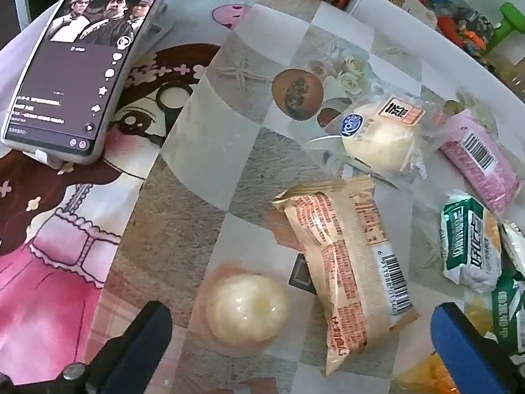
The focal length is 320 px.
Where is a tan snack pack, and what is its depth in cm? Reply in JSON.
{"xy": [356, 271], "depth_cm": 14.7}
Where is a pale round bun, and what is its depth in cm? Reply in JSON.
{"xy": [247, 311], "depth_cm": 12.3}
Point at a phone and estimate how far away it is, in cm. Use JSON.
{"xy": [69, 85], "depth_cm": 13.7}
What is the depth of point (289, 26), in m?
0.247
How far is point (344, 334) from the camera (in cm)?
14.4
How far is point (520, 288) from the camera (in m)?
0.212
